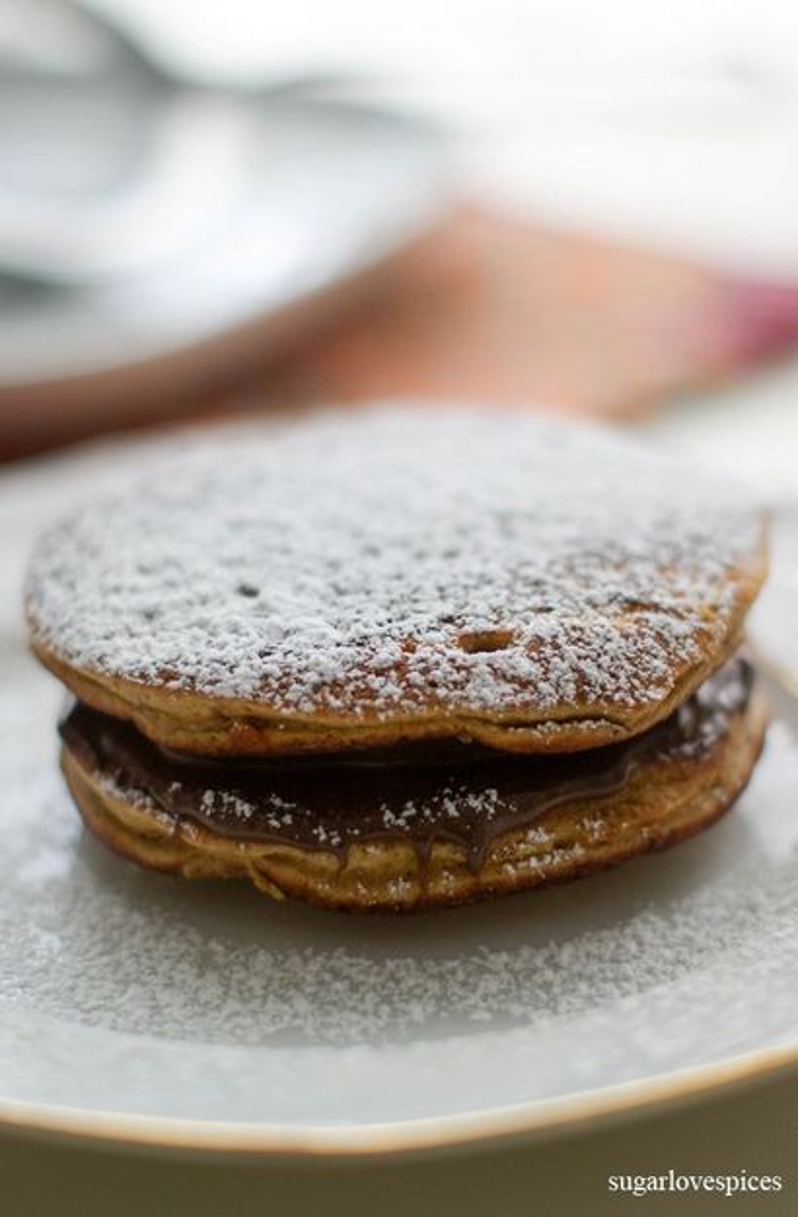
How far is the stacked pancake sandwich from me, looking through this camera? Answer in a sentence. The depth is 0.321 meters.
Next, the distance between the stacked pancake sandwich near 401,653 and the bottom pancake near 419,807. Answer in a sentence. That's roughly 0.021 meters.
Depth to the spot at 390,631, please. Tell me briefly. Close to 0.325 meters.
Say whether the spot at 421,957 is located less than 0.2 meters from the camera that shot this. no
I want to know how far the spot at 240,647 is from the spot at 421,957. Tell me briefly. Just about 0.047 meters.
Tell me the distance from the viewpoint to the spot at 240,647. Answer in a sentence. Its depth is about 0.325 meters.
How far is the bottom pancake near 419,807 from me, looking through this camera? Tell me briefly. Approximately 0.323 meters.
